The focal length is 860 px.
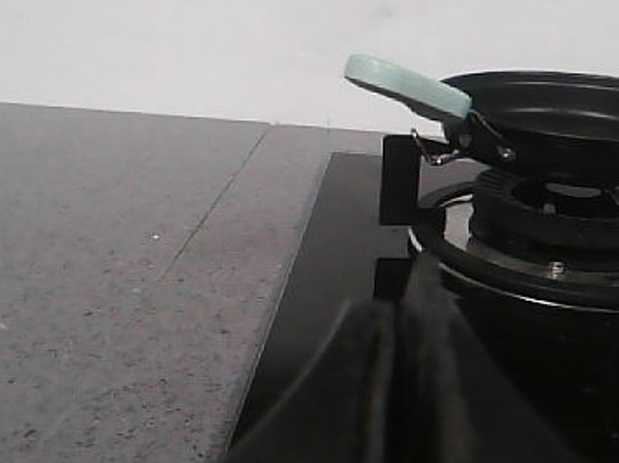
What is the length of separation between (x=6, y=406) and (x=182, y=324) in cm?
8.3

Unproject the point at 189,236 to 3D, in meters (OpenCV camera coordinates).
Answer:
(-0.065, 0.002, 0.485)

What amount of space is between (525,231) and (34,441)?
24.1 centimetres

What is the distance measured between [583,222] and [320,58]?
0.366 m

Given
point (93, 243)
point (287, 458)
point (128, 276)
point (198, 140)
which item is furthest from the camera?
point (198, 140)

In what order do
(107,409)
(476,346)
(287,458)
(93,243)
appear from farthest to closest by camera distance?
(93,243) → (107,409) → (476,346) → (287,458)

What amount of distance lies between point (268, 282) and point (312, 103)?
33.7 centimetres

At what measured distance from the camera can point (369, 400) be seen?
94 millimetres

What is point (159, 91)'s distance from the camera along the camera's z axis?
29.38 inches

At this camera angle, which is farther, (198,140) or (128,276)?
(198,140)

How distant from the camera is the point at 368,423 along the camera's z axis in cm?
8.9

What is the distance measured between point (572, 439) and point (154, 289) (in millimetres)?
207

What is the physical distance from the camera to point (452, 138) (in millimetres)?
414

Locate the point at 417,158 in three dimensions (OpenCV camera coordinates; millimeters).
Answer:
(56, -38, 441)

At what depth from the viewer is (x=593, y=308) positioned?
0.387 meters

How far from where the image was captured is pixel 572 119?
50.6 centimetres

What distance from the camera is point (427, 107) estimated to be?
0.361 m

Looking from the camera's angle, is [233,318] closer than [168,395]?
No

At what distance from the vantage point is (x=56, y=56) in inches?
29.30

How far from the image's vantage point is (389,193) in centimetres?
44.9

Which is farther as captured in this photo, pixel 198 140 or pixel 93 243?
pixel 198 140

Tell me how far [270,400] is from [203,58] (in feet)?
1.537

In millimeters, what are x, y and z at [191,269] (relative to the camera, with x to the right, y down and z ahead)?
(-58, 19, 440)
